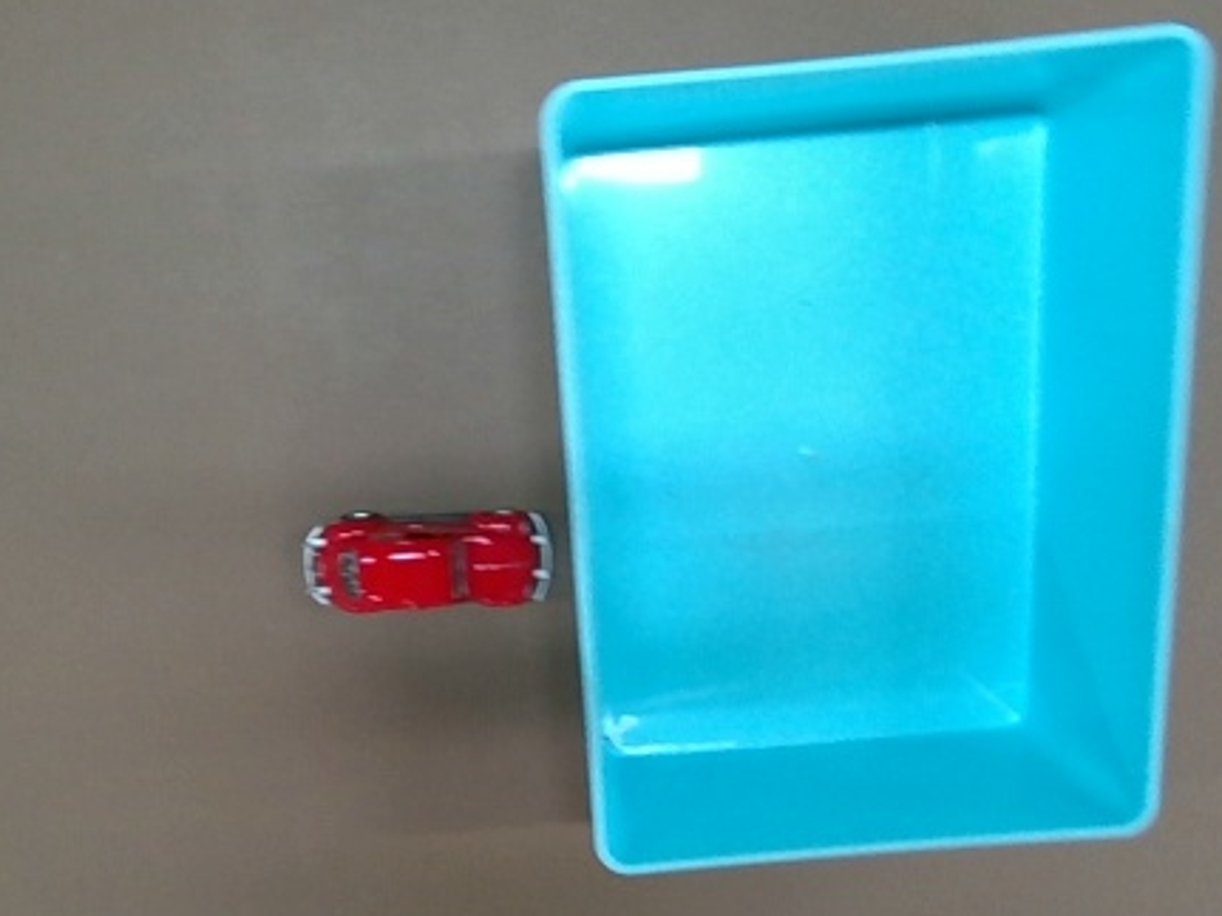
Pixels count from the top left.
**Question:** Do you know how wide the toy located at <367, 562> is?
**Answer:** 0.043m.

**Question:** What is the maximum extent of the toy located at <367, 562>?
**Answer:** 0.118m.

